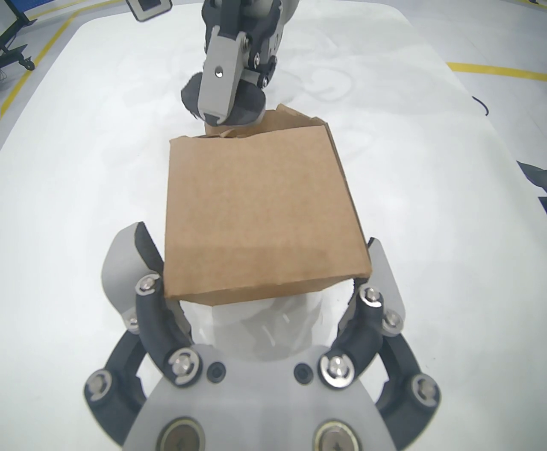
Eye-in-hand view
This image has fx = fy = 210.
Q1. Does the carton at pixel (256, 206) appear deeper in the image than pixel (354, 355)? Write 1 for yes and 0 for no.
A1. 1

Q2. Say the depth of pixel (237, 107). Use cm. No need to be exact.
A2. About 13cm.

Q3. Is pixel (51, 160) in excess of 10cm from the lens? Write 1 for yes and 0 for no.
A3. 1

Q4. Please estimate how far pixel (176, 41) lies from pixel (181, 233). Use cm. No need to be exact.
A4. 36cm or so.

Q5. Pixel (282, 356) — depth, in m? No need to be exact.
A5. It's about 0.13m away.

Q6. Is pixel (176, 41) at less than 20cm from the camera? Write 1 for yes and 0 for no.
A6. 0

